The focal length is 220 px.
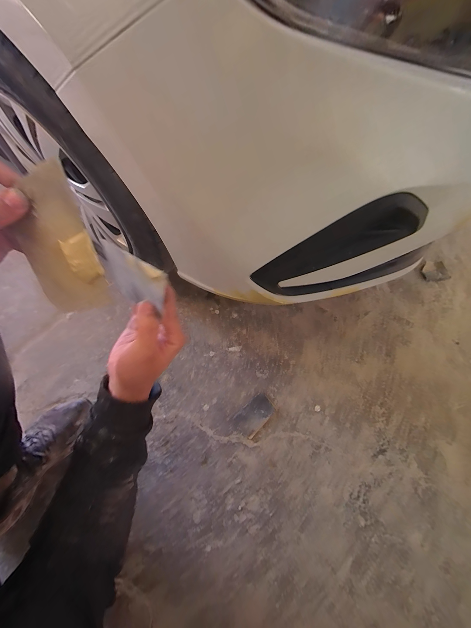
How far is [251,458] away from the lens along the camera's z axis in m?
0.598

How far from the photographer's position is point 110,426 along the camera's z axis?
27.9cm

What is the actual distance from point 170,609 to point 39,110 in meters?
0.972

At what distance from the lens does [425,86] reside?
20.1 cm

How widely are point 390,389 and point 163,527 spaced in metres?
0.732

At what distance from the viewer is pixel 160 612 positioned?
46.7 centimetres

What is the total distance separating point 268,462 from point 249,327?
39.1 cm

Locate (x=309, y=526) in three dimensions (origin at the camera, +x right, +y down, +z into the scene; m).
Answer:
(0.181, 0.519, 0.539)

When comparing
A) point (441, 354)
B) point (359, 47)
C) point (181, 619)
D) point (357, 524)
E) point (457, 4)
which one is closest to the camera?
point (359, 47)

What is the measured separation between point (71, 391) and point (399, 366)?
1002 mm

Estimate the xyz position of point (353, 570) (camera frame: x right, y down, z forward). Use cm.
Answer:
(27.3, 59.1, 51.0)

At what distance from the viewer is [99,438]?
27.4cm

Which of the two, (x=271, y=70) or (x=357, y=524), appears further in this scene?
(x=357, y=524)

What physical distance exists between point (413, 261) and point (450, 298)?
505 mm

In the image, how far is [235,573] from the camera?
499 millimetres

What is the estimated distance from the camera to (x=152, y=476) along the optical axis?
566mm

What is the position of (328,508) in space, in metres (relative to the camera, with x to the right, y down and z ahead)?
(0.236, 0.492, 0.560)

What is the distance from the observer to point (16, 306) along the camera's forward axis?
0.738 metres

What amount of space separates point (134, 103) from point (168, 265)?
0.357 m

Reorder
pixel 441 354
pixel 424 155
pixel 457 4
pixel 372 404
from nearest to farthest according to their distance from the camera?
pixel 424 155
pixel 457 4
pixel 372 404
pixel 441 354

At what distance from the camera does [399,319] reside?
2.631 ft

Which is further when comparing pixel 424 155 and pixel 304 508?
pixel 304 508

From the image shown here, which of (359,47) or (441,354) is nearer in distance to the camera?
(359,47)
